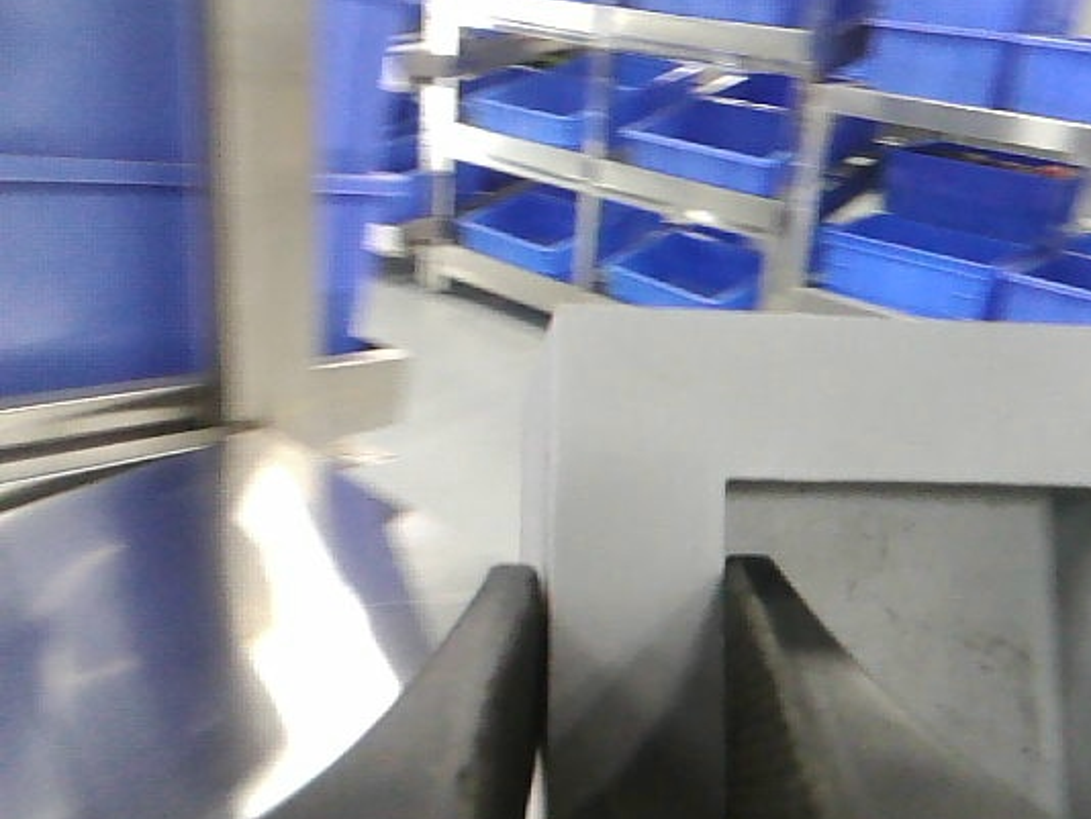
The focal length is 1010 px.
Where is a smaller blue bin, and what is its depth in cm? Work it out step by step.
Pixel: (914, 60)
Endpoints: (920, 97), (931, 25)
Apparent size = √((931 - 920)² + (97 - 25)²) = 73 px
Real size ≈ 15.9 cm
Depth = focal length · real size / apparent size = 1010 · 15.9 / 73 = 220.0 cm
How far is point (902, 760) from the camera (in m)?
0.077
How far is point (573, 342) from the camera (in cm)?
11.7
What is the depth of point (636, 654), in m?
0.113
